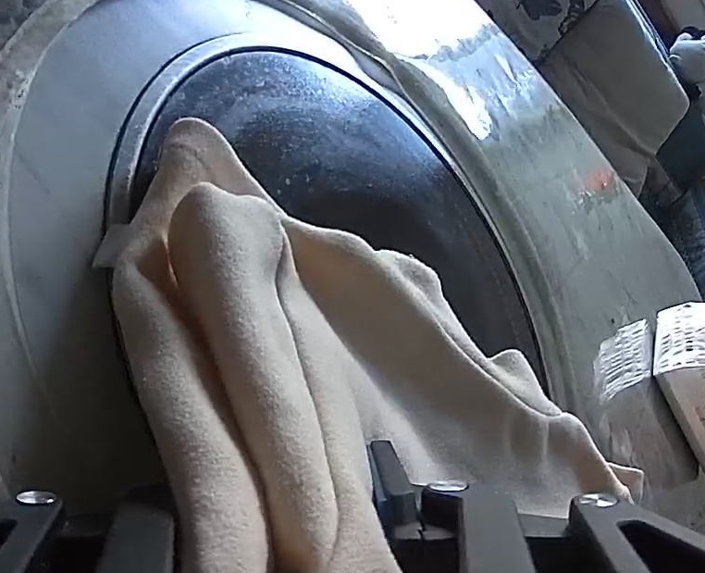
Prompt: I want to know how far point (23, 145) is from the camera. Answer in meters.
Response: Its depth is about 0.154 meters.

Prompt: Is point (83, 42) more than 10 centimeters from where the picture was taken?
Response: Yes.

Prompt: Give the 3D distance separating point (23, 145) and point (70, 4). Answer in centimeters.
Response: Roughly 5.5 centimeters.

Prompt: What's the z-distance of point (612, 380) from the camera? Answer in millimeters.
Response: Estimated at 404 millimeters.

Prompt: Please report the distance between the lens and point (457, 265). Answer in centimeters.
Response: It's roughly 30.7 centimeters from the lens.

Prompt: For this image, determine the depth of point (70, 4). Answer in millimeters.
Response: Looks like 180 millimeters.

